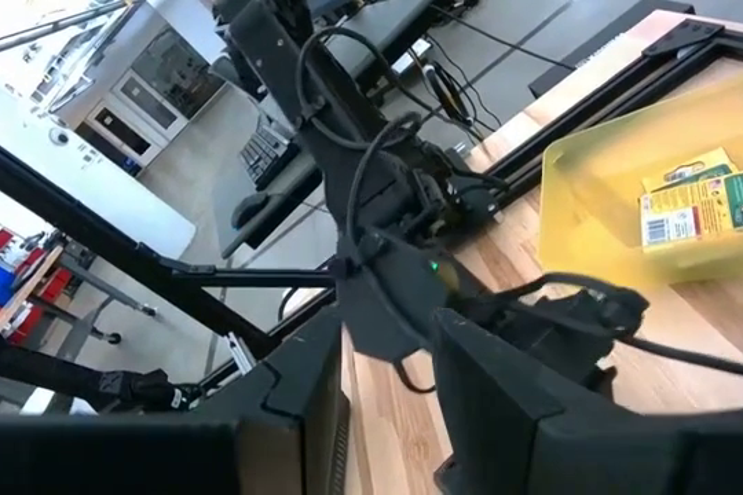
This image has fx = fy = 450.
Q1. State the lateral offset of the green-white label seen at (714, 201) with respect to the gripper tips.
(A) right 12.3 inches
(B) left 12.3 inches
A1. (A)

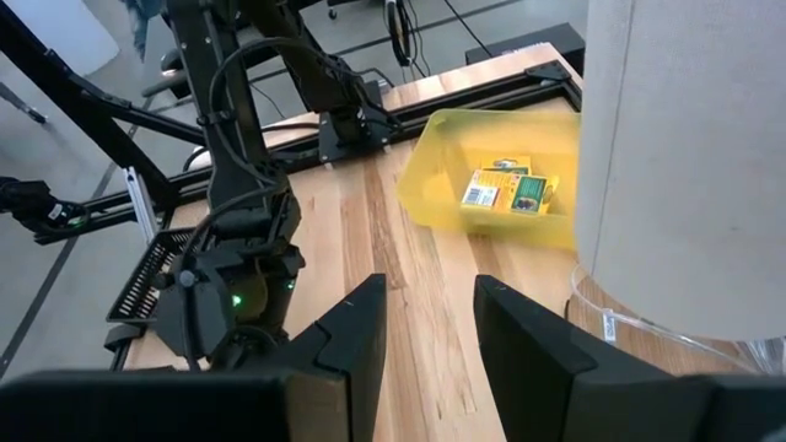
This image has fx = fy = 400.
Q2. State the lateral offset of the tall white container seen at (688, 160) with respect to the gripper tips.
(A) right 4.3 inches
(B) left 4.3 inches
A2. (A)

